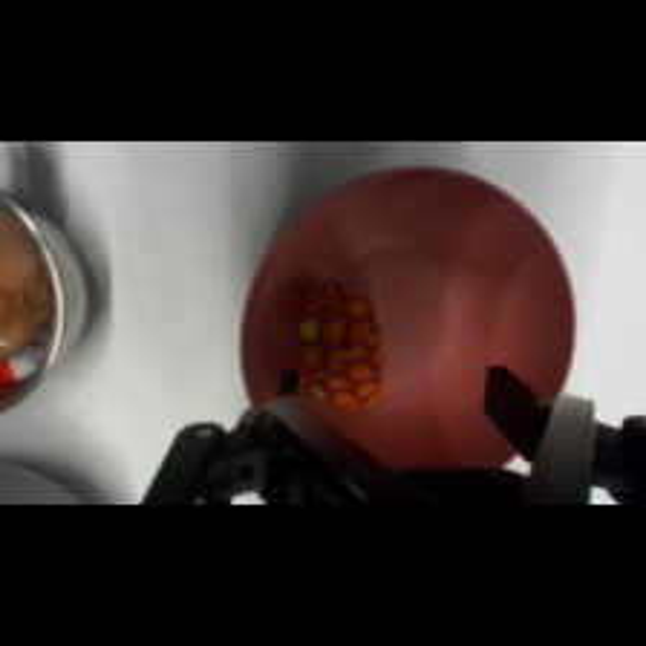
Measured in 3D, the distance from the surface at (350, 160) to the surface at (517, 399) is 17 cm.
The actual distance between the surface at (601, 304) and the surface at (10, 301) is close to 35 cm.
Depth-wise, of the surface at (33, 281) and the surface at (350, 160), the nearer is the surface at (33, 281).
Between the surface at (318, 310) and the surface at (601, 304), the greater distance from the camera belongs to the surface at (601, 304).
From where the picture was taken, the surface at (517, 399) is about 13 cm away.
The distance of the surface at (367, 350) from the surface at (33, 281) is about 16 cm.
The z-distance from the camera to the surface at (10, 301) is 16 cm.
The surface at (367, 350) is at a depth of 17 cm.
